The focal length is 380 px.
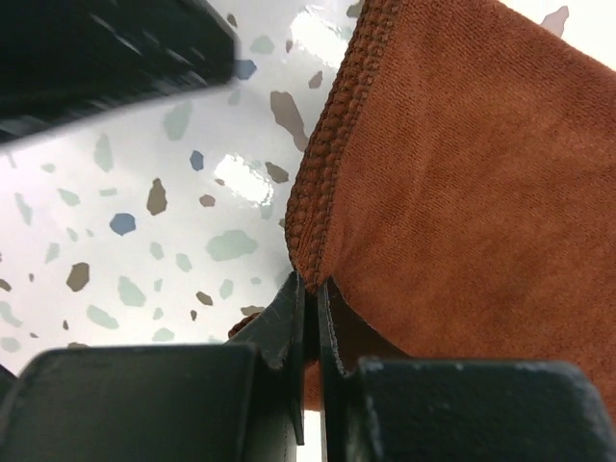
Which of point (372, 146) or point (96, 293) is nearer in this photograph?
point (372, 146)

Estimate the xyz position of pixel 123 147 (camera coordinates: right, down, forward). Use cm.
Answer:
(-10.0, -4.6, 19.6)

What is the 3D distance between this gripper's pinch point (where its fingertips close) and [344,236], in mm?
23

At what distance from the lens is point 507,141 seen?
15.4 cm

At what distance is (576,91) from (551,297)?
8.6 cm

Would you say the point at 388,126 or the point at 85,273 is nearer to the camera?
the point at 388,126

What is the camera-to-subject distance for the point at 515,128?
152mm

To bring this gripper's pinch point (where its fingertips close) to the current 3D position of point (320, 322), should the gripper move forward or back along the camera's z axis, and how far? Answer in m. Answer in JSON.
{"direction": "back", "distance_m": 0.056}

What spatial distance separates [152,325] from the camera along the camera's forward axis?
216 mm

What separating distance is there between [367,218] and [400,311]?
0.047m

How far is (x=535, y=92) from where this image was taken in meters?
0.147

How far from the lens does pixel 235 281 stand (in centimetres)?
20.2

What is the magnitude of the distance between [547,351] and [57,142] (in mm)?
268

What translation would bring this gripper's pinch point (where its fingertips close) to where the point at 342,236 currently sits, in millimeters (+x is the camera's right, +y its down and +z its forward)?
(12, -18, 4)

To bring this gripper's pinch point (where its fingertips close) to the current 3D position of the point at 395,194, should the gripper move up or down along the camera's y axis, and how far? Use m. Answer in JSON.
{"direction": "up", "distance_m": 0.035}

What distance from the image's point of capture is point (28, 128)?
2.48 inches

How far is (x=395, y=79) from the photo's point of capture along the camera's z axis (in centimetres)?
14.5

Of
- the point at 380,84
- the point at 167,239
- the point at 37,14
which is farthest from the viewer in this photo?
the point at 167,239

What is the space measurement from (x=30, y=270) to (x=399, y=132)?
224 millimetres

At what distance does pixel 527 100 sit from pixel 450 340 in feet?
0.354

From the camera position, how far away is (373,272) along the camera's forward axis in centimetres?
16.7

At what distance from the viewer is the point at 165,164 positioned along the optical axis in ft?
0.637

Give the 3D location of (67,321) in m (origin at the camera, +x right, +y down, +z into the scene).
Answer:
(-0.149, 0.051, 0.225)

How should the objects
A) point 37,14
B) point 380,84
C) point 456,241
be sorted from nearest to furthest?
point 37,14 → point 380,84 → point 456,241

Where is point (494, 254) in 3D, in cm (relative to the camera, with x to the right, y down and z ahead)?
(7.9, 0.8, 16.6)

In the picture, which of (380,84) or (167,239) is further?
(167,239)

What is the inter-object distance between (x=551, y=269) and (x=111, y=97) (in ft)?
0.572
